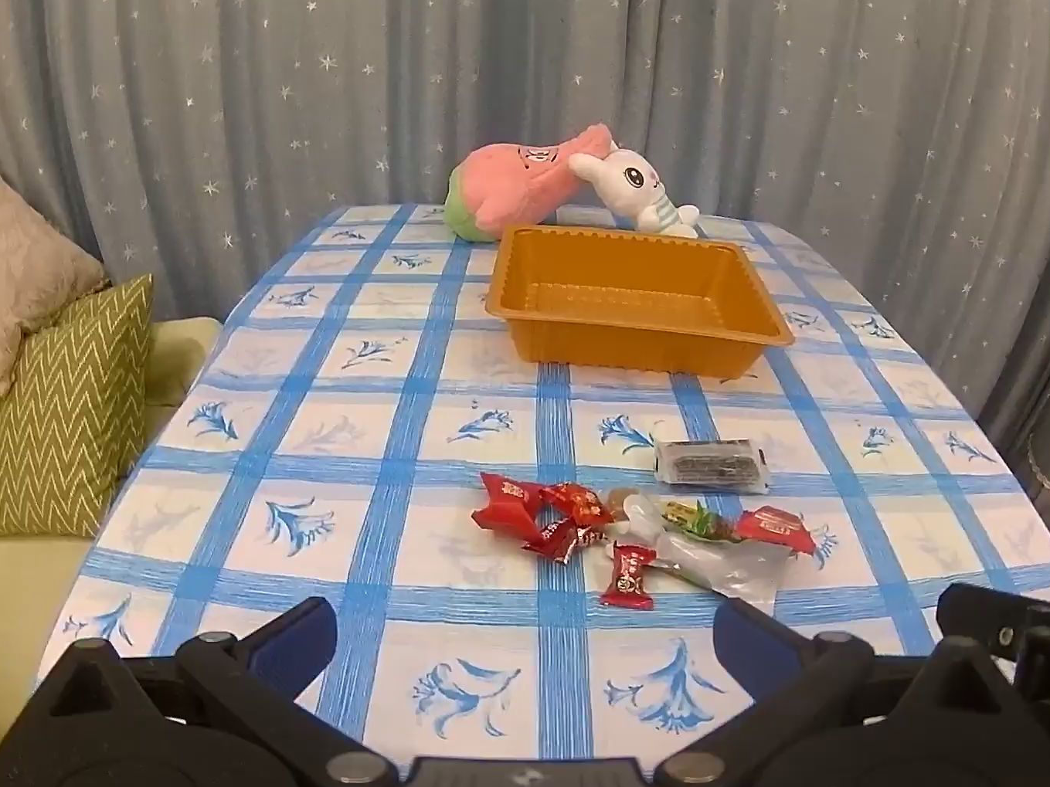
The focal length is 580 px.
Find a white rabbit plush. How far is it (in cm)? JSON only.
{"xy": [625, 181], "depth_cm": 65.2}
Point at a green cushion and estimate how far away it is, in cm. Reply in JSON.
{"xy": [54, 442], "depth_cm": 69.1}
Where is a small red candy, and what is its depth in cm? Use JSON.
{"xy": [625, 592], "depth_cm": 33.1}
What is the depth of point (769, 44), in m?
0.733
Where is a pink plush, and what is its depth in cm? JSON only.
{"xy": [504, 184], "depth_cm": 66.7}
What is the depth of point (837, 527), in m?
0.378
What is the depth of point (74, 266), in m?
0.861
